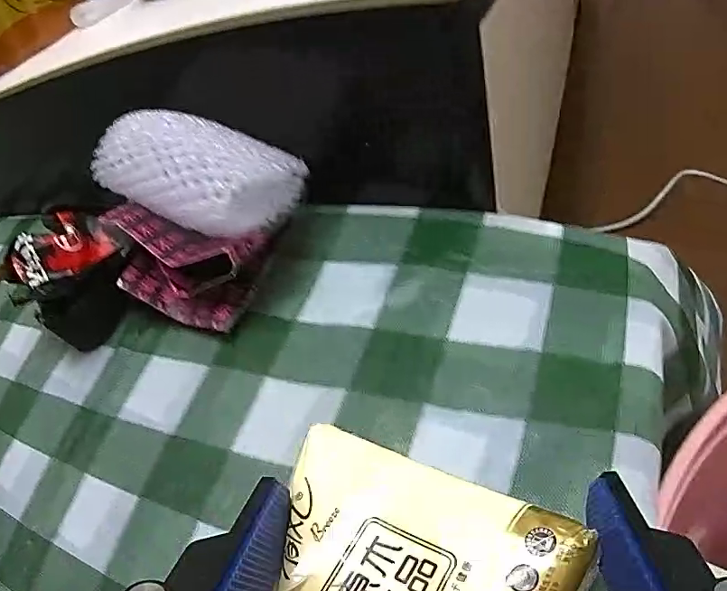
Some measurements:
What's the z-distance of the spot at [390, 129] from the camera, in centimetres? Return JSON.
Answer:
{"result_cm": 21.5}
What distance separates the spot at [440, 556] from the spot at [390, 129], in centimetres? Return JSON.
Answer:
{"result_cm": 16.5}
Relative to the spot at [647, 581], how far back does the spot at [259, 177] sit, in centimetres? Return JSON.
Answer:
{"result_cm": 13.2}
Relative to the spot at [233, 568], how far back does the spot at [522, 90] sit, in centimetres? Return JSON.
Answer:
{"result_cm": 20.4}
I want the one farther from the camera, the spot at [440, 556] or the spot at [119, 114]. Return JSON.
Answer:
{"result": "spot at [119, 114]"}
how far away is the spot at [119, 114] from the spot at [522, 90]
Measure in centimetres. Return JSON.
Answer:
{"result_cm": 21.5}
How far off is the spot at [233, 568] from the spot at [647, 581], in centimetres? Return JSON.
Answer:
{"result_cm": 6.8}
